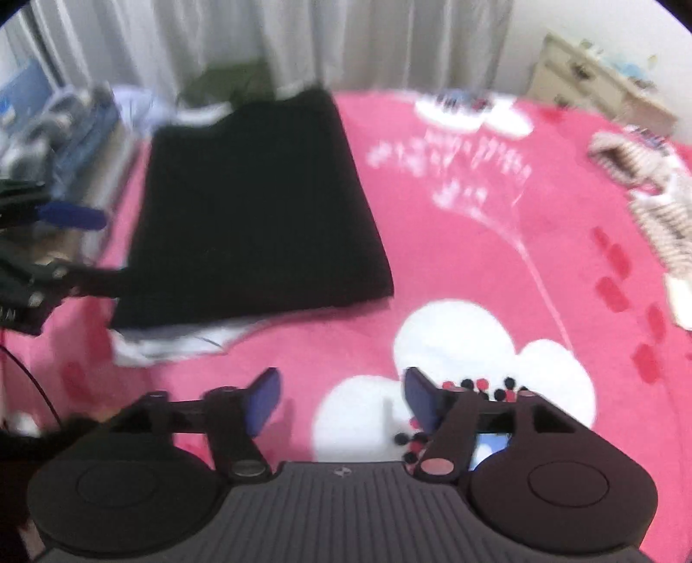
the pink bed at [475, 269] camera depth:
275 millimetres
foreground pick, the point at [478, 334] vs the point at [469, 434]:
The point at [469, 434]
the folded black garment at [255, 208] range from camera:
234 millimetres
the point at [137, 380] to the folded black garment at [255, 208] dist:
175 millimetres
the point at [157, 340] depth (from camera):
223 millimetres
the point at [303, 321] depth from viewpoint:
257 millimetres
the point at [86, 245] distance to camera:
248 millimetres
